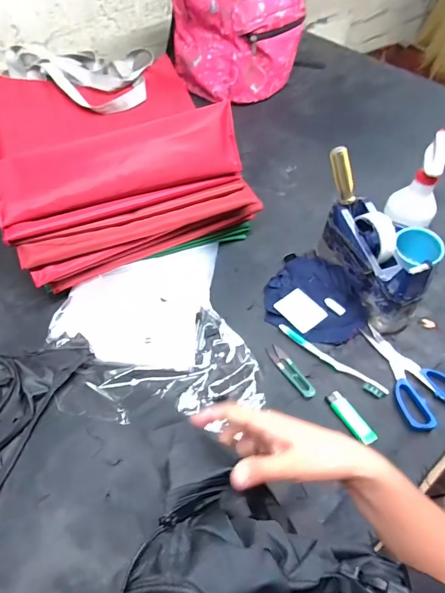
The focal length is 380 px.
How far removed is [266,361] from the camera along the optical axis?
568mm

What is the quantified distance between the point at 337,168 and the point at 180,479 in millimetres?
508

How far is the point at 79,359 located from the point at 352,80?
1.08m

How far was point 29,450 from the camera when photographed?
1.526 feet

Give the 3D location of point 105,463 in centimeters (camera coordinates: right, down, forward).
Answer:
(-15.3, 22.0, 46.0)

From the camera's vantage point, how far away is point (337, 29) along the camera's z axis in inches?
62.34

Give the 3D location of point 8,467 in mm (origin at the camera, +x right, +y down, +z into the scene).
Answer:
(-276, 222, 448)

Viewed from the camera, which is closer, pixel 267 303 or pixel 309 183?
pixel 267 303

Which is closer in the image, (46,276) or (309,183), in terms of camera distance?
(46,276)

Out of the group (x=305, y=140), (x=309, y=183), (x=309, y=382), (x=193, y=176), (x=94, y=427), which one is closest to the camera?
(x=94, y=427)

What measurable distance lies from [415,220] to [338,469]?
0.50m

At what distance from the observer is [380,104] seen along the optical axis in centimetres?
105.3

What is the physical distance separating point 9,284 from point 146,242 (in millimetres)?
254

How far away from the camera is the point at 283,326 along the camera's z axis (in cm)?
60.3

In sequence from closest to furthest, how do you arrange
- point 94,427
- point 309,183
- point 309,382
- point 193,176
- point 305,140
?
1. point 94,427
2. point 309,382
3. point 193,176
4. point 309,183
5. point 305,140

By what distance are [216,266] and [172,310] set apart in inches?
4.98

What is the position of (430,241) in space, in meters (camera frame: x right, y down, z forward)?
(0.326, -0.081, 0.628)

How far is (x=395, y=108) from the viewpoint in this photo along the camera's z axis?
103.6 centimetres

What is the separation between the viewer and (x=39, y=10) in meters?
0.99

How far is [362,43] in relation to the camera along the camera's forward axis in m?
1.76

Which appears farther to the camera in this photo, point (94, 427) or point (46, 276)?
point (46, 276)

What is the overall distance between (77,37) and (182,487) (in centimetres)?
120.5

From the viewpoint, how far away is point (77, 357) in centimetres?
54.0
